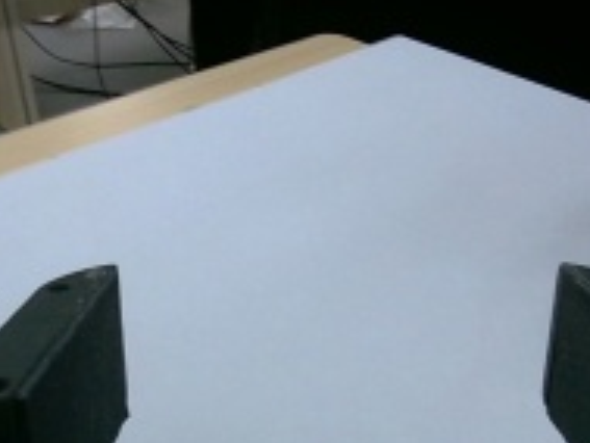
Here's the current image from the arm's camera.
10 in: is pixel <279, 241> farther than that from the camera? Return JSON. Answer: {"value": true}
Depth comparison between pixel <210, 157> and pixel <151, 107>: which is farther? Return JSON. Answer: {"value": "pixel <151, 107>"}
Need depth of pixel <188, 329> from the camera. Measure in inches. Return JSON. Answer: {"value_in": 13.8}
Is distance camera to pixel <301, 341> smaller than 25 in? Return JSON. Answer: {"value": true}
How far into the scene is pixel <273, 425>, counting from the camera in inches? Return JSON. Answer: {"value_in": 11.8}
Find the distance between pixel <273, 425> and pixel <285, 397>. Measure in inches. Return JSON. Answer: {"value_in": 0.7}
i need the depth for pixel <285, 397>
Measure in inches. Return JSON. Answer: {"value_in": 12.3}
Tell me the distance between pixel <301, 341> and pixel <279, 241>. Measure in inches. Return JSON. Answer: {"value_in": 3.4}
